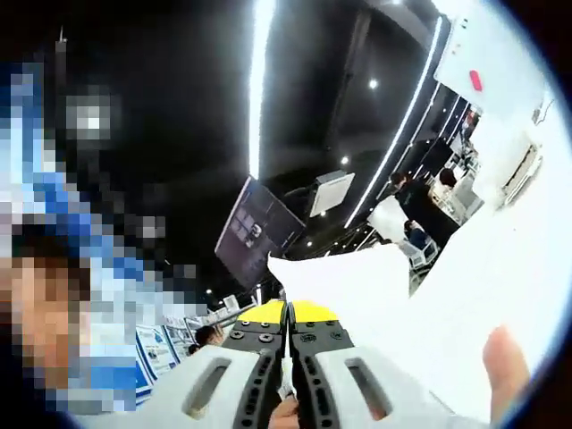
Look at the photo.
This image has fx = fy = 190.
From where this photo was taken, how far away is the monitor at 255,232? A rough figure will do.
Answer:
About 3 ft
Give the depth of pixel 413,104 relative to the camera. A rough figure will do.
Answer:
About 9 ft
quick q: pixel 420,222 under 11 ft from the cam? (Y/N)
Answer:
Y
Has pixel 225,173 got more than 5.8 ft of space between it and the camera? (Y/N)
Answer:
Y
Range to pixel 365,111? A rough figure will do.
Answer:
About 9 ft
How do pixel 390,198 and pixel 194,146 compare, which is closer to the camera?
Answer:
Pixel 194,146
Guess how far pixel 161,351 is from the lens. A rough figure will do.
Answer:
About 5 ft
